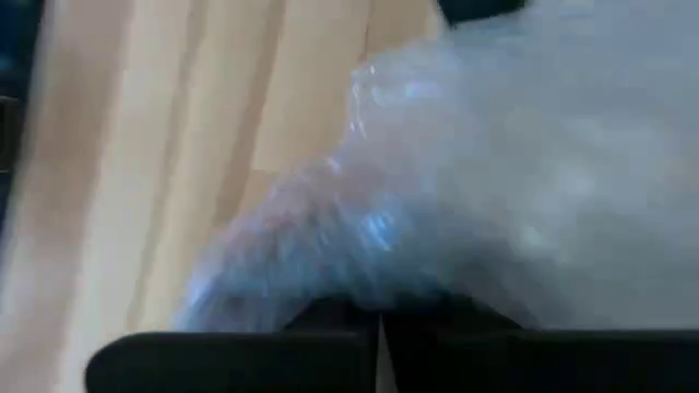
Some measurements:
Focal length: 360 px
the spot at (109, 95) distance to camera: 216 mm
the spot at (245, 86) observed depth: 204 mm
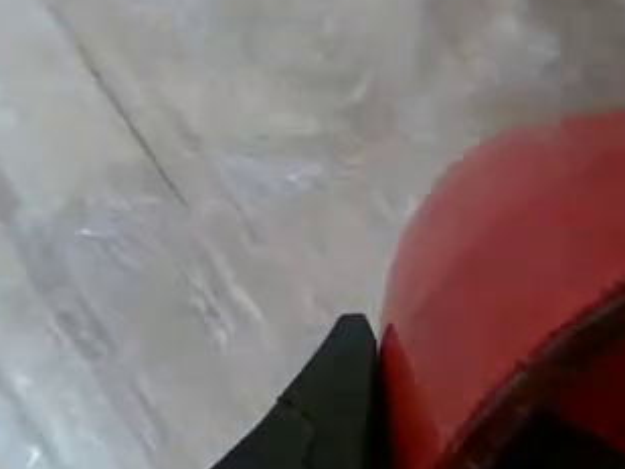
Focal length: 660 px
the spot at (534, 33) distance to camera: 167 mm
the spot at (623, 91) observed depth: 168 mm
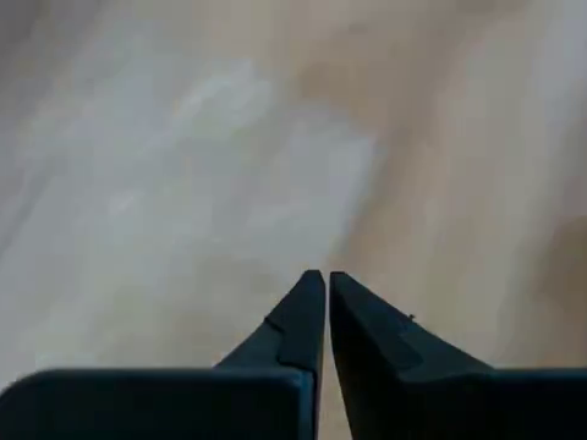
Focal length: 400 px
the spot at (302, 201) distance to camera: 164 mm
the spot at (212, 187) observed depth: 158 mm
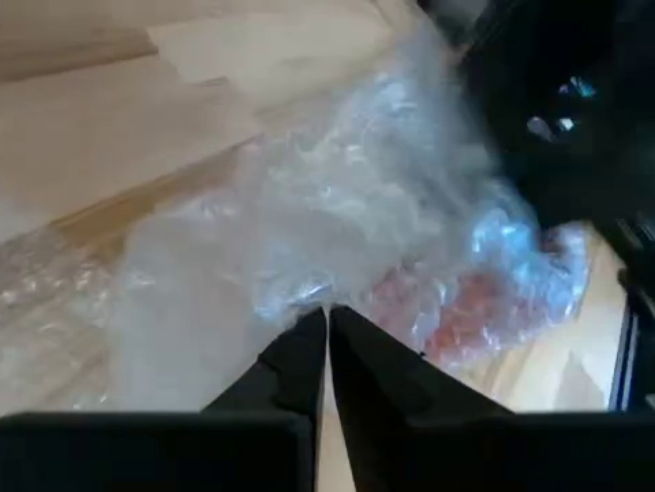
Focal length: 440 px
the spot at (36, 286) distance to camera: 162 mm
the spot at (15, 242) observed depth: 164 mm
